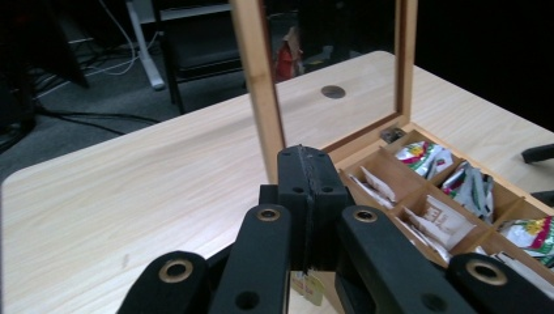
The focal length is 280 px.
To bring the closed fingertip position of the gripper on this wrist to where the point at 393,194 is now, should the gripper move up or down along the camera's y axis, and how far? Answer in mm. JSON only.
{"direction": "down", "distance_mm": 35}

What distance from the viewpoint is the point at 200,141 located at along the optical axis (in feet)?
1.51

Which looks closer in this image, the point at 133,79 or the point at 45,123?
the point at 45,123

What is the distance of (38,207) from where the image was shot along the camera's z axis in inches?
14.44

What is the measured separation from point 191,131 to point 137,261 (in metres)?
0.23

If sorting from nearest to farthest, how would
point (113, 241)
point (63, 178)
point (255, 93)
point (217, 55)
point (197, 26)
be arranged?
point (255, 93) → point (113, 241) → point (63, 178) → point (217, 55) → point (197, 26)

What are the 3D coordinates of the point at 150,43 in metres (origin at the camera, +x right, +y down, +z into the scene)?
(-0.909, -0.816, 2.031)

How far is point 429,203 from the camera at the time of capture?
30.7 cm

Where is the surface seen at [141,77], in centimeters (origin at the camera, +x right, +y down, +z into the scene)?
(-86.7, -50.8, 180.8)

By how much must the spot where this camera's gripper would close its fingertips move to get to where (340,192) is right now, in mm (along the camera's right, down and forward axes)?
(9, 3, -32)

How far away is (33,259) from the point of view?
12.53 inches

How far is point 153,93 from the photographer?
1.69 m

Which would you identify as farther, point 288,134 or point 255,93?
point 288,134

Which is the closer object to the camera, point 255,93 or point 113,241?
point 255,93

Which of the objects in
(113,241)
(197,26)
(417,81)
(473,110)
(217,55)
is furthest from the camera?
(197,26)

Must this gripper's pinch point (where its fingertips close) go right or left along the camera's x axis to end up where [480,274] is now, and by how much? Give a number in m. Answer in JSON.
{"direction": "right", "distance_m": 0.030}

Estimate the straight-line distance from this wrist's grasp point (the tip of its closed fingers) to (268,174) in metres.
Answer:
0.18

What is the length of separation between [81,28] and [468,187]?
97.19 inches

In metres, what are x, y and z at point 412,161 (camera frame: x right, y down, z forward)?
(0.172, 0.006, 0.359)

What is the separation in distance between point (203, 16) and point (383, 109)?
1.29 metres

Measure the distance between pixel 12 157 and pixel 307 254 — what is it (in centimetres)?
170.9

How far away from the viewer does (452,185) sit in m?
0.32

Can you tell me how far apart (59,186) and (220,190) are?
8.82 inches

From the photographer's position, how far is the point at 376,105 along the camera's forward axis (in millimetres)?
359

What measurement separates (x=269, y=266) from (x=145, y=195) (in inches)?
14.71

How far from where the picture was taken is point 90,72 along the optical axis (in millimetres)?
1834

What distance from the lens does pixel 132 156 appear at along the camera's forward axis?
0.43m
